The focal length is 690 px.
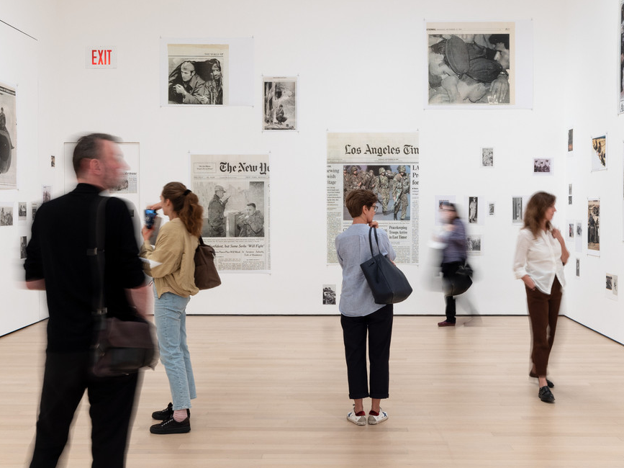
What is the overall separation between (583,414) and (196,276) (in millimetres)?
3128

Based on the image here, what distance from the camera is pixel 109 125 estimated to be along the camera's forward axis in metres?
10.2

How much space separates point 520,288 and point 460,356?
115 inches

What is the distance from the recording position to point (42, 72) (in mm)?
9732

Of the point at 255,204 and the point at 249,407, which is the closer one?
the point at 249,407

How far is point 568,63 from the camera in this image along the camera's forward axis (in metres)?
9.84

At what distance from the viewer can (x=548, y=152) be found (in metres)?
10.0

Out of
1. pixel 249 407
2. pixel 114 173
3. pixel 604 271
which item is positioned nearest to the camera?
pixel 114 173

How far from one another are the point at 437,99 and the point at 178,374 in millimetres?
6473

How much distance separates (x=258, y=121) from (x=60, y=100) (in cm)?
296

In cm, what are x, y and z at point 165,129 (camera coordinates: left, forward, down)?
(215, 1017, -155)

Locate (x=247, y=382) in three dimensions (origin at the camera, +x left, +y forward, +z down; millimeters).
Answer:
(580, 6438, 1345)

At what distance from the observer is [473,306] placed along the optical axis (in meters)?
10.1

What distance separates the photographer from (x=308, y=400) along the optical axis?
5.81m

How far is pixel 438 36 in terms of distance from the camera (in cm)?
999

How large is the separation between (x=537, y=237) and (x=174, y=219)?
2986 millimetres

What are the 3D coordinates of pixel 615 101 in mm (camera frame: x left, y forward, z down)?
(-3634, 8149, -1590)

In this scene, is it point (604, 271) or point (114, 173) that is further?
point (604, 271)

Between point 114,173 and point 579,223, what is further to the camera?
point 579,223

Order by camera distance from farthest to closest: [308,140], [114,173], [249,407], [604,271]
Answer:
[308,140] > [604,271] > [249,407] > [114,173]

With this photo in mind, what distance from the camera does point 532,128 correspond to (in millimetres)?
10029

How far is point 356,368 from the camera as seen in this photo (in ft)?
16.8

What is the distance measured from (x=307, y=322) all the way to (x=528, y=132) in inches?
166
